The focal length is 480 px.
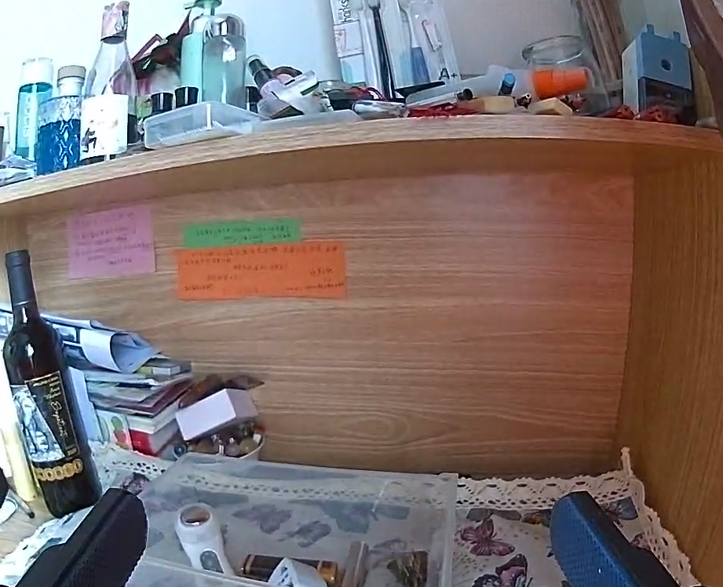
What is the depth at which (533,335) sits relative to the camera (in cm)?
49.8

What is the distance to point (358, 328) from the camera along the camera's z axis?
530mm

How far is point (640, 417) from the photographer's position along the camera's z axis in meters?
0.418

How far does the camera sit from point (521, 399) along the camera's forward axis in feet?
1.672

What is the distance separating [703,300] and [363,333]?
0.348 meters

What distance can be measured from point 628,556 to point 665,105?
1.163ft

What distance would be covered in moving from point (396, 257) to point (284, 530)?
29.8cm

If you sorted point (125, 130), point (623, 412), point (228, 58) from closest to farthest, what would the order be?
point (125, 130)
point (228, 58)
point (623, 412)

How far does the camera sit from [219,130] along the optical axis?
288 mm

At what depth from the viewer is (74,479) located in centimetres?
41.9

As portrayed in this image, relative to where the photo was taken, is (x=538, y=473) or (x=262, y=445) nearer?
(x=538, y=473)

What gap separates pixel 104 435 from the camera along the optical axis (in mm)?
470

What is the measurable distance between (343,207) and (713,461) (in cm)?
42.1

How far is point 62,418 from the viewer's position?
413mm

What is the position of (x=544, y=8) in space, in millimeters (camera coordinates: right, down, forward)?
(206, -332, 455)

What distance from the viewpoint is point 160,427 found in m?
0.485

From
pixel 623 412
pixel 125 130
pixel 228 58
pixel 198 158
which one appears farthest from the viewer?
pixel 623 412

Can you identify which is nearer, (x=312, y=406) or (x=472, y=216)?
(x=472, y=216)

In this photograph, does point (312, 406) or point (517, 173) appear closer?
point (517, 173)

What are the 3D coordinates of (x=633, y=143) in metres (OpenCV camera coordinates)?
(0.171, -0.101, 0.263)

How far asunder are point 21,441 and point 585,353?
25.61 inches

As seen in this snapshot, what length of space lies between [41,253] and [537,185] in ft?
2.112

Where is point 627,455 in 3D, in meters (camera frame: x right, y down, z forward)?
(0.259, 0.147, 0.397)
